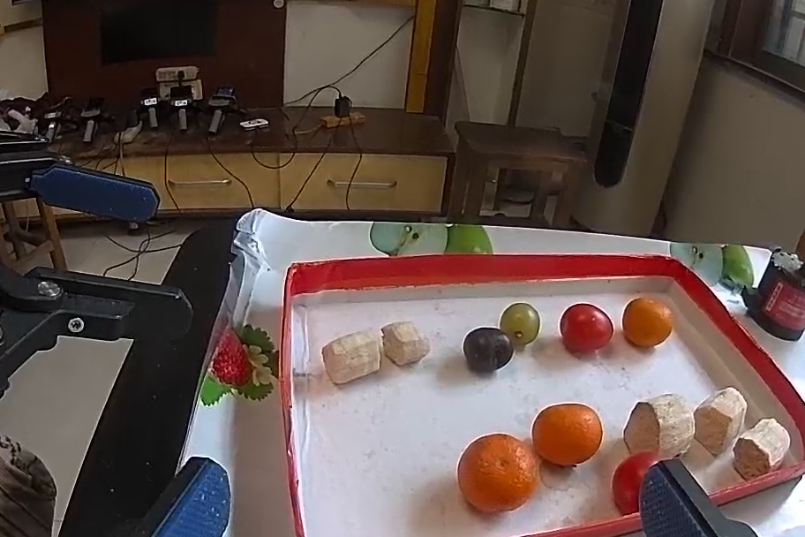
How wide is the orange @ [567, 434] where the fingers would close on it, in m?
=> 0.035 meters
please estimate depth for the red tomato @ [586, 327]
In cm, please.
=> 32.8 centimeters
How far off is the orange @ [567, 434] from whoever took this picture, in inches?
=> 9.9 inches
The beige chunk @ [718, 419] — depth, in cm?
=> 26.9 centimeters
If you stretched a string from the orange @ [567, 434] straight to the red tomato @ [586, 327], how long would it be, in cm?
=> 9.6 centimeters
